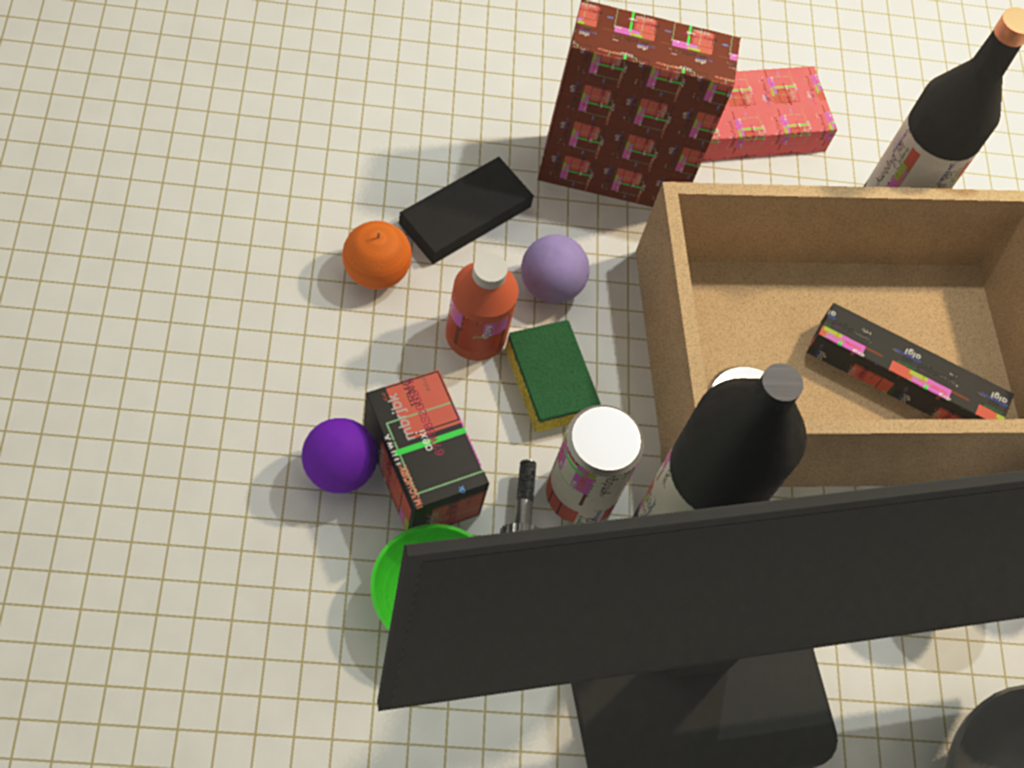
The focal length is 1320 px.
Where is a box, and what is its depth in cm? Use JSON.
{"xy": [465, 210], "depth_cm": 131.4}
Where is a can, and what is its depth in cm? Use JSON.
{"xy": [594, 464], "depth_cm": 109.5}
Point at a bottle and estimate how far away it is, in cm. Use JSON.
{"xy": [733, 446], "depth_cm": 97.1}
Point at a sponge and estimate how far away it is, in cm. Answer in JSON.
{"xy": [550, 374], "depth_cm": 123.3}
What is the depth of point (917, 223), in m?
1.310
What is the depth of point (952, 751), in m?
1.081
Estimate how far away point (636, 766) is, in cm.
109.8
